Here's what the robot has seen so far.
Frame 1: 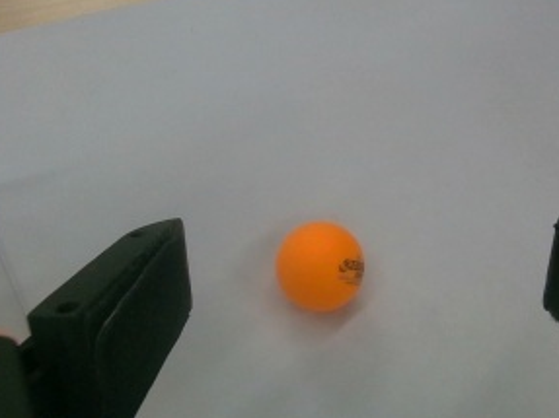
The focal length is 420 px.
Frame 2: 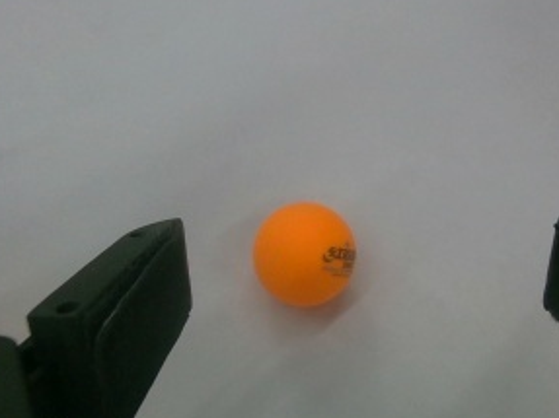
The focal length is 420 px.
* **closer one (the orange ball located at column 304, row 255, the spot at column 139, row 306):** the spot at column 139, row 306
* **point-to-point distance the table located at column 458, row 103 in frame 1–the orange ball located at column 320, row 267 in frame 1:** 7.6 inches
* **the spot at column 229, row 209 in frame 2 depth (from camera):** 7.8 inches
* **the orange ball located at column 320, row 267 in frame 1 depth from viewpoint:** 6.8 inches
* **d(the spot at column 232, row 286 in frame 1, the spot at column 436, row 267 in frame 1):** 4.2 inches
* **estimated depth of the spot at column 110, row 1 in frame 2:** 10.8 inches
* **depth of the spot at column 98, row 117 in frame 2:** 8.9 inches
